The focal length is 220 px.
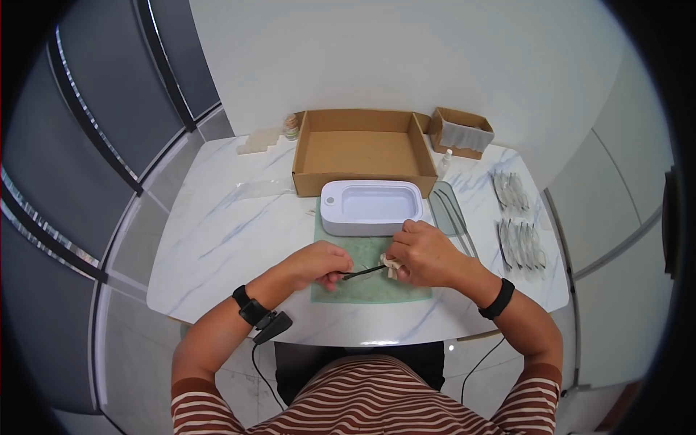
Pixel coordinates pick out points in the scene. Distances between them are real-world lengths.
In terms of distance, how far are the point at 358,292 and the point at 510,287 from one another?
280 millimetres

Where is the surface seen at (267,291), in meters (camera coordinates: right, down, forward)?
(-0.107, 0.103, 0.309)

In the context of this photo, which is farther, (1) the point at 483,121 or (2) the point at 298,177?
(1) the point at 483,121

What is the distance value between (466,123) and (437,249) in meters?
0.491

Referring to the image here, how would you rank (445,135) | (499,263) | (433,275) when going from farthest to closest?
1. (445,135)
2. (499,263)
3. (433,275)

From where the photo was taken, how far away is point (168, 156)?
196.1 cm

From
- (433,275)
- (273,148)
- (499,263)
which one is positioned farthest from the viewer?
(273,148)

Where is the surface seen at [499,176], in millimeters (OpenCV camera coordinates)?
(481, -136, 537)

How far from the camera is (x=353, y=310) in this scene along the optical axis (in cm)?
40.1

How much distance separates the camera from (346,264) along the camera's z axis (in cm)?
35.6

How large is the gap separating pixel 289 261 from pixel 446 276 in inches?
9.36

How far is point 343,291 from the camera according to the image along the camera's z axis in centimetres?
42.6

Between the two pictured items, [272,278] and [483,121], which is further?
[483,121]

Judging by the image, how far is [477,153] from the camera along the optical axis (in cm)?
57.3

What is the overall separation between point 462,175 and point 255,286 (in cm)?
59.3

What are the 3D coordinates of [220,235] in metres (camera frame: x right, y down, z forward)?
(-0.289, 0.032, 0.488)

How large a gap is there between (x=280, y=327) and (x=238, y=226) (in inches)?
11.06

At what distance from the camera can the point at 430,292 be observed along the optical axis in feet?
1.365

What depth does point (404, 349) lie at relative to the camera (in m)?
0.476

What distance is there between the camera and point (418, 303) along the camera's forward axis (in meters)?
0.406

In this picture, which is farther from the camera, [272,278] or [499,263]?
[499,263]

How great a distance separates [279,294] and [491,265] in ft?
1.561

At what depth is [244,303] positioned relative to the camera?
11.55 inches
